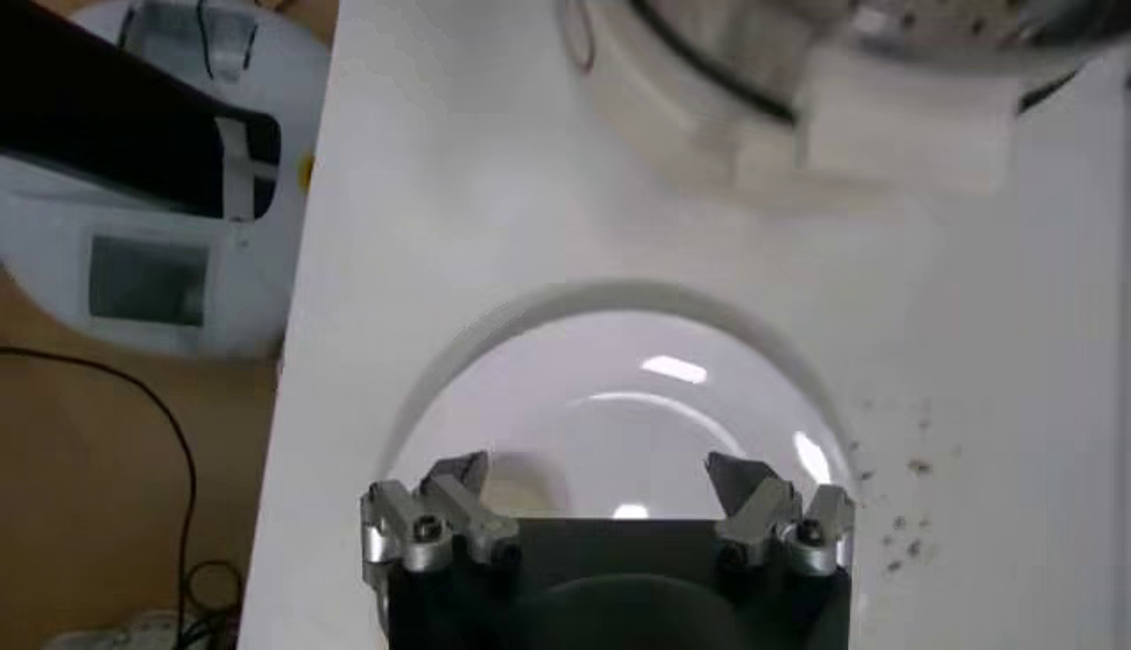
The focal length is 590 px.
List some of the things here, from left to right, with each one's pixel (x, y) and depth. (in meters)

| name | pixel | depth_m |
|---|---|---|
| white robot base | [242, 272] | 0.882 |
| white plate | [619, 414] | 0.389 |

